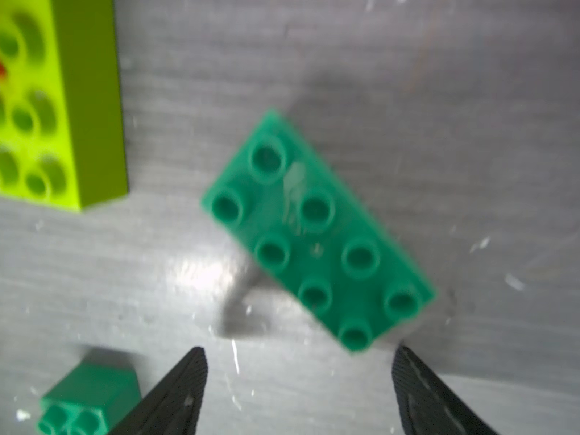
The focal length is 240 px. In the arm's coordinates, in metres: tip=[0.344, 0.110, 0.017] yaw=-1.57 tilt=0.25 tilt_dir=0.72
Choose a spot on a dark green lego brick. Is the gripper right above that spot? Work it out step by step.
Dark green lego brick: pixel (93, 397)
Spot straight below the gripper: (308, 345)
Offset right in the image ≈ -0.094 m
Offset up in the image ≈ -0.027 m
Image right, in the arm's axes = (cos(yaw), sin(yaw)) = (cos(-1.57), sin(-1.57)) = (0.001, -1.000)
Image up, in the arm's axes = (-sin(yaw), cos(yaw)) = (1.000, 0.001)
Move = offset right * image right + offset up * image up = -0.094 * (0.001, -1.000) + (-0.027) * (1.000, 0.001) = (-0.027, 0.094) m
Target = tip + move = (0.344, 0.110) + (-0.027, 0.094) = (0.317, 0.204) m
Distance to move = sqrt((-0.027)^2 + 0.094^2) = 0.098 m
Lined up (within 0.02 m)? 0.098 >= 0.02, so no
